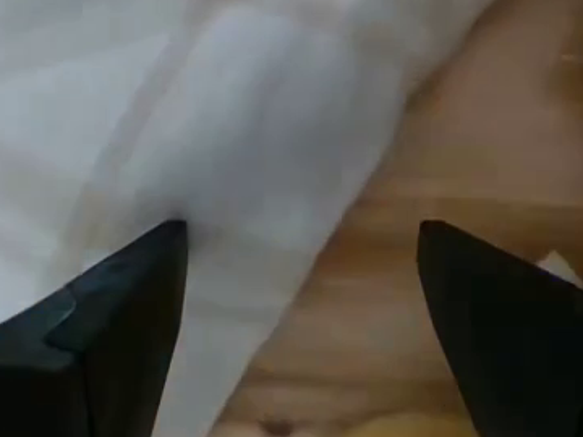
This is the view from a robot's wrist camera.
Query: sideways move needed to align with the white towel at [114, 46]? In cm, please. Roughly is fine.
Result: 4 cm left
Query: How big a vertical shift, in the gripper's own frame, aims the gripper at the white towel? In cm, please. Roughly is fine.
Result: 4 cm up
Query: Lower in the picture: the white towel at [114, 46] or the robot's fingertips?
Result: the robot's fingertips
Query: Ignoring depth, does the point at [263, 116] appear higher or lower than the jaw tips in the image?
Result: higher
